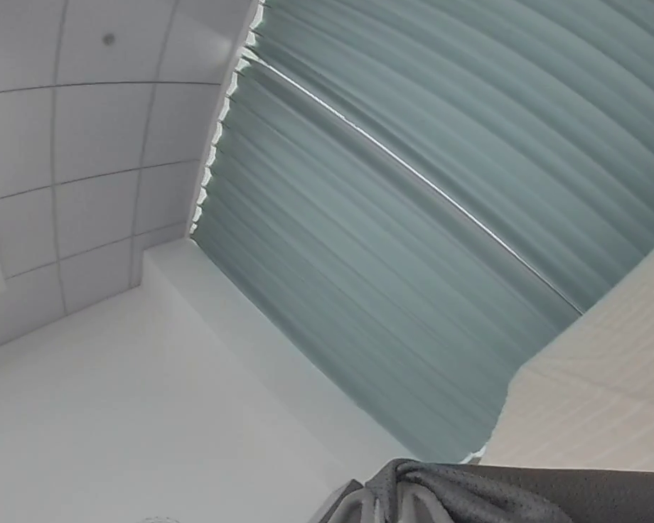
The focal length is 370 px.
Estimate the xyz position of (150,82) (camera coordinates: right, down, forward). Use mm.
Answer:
(-1062, -1063, 2020)

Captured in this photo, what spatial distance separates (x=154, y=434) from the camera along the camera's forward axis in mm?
2246

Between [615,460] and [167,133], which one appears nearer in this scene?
[615,460]

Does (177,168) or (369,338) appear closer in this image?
(369,338)

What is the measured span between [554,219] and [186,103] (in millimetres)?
2310

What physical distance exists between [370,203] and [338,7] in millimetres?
1130

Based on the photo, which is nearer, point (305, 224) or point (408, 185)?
point (408, 185)

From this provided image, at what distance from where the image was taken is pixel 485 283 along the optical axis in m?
1.813

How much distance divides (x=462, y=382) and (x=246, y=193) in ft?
6.484

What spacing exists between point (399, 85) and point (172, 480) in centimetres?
268.6

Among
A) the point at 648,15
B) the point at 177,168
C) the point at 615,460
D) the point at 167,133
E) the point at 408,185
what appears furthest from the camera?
the point at 177,168

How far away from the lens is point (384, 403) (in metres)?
2.497

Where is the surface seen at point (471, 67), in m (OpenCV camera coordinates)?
(0.651, -0.930, 1.554)

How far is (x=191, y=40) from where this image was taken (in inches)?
79.76

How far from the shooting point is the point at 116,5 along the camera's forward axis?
1.547 meters

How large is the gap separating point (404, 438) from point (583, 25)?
2.730 meters

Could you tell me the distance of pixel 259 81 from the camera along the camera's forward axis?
2.322 m

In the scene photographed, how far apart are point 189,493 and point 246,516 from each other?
39.4cm

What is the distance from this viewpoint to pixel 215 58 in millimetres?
2248

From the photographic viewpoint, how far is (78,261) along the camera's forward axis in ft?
7.996

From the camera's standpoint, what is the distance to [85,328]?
2.620 meters

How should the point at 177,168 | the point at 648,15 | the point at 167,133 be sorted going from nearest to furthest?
the point at 648,15
the point at 167,133
the point at 177,168

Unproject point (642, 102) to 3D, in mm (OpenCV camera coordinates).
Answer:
(1290, -713, 1151)
